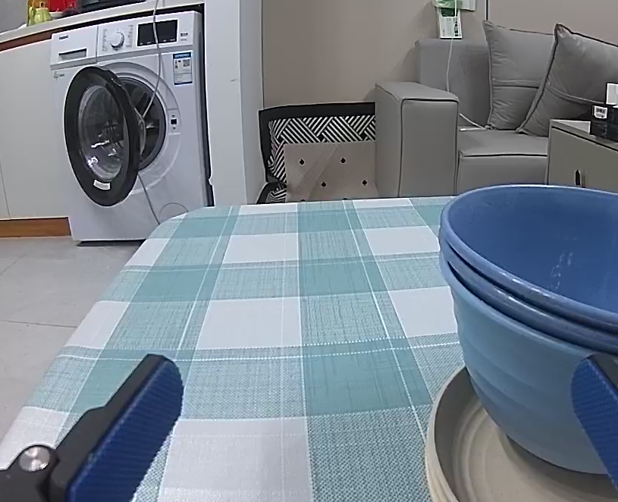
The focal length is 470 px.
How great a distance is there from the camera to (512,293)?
0.13 meters

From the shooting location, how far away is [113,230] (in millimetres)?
1701

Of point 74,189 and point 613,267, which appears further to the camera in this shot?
point 74,189

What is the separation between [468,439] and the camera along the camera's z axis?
0.20 m

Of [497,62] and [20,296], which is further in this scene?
[497,62]

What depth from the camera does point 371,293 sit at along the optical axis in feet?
1.27

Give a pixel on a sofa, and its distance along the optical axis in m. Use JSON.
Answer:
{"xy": [503, 149], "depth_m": 1.385}

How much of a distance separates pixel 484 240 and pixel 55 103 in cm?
175.7

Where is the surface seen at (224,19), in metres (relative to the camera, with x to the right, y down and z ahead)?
(-0.315, -0.785, 1.445)

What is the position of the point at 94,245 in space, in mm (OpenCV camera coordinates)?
(-877, -12, 1754)

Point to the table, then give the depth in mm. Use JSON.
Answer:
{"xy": [290, 295], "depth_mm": 393}

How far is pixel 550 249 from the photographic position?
0.22 meters

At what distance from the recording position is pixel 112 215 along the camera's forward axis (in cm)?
167.8

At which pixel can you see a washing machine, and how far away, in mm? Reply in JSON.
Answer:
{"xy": [131, 128], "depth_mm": 1334}

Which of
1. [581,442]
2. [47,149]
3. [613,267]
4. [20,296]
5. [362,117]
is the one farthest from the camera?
[362,117]

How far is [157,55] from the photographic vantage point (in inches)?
57.25

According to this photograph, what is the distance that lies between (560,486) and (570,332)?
0.363 feet

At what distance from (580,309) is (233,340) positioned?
26.0cm

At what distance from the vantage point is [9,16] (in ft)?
6.29

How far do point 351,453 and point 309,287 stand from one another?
0.638ft
